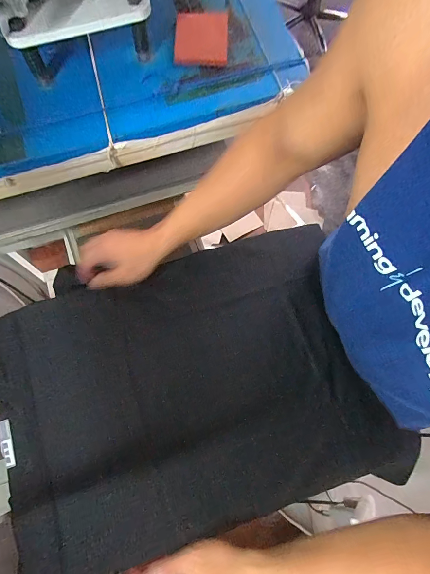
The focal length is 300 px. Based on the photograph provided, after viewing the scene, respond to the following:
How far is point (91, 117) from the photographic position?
0.458 m

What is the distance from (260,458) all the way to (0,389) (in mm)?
405

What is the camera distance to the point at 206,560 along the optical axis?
0.981 feet

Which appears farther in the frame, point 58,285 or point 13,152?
point 58,285

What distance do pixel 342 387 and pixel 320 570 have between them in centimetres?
23.1

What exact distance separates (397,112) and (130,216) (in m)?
0.510

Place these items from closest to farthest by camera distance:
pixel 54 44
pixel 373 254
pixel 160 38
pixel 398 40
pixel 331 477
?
1. pixel 398 40
2. pixel 373 254
3. pixel 331 477
4. pixel 54 44
5. pixel 160 38

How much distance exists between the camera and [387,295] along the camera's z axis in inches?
11.10

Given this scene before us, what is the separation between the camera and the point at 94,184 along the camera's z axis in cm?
52.7

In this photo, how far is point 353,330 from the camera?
0.385m

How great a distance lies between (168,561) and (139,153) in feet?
1.808

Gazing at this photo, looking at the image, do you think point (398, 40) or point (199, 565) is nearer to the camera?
point (398, 40)

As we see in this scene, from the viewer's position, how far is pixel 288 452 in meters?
0.396

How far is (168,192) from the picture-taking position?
1.940ft

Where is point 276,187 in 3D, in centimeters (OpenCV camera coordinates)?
(8.3, -12.9, 43.9)

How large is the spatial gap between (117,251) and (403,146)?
35.5 cm

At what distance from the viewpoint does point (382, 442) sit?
0.393 metres

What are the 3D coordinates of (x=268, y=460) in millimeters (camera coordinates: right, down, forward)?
(75, 246, 390)

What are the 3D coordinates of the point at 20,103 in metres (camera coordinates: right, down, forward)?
(-0.270, -0.247, 0.447)

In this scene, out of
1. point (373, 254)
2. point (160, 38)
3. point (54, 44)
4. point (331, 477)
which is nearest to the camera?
point (373, 254)

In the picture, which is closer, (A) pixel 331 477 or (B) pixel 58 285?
(A) pixel 331 477

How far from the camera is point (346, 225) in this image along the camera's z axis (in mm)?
300

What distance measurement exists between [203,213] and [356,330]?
0.841 feet
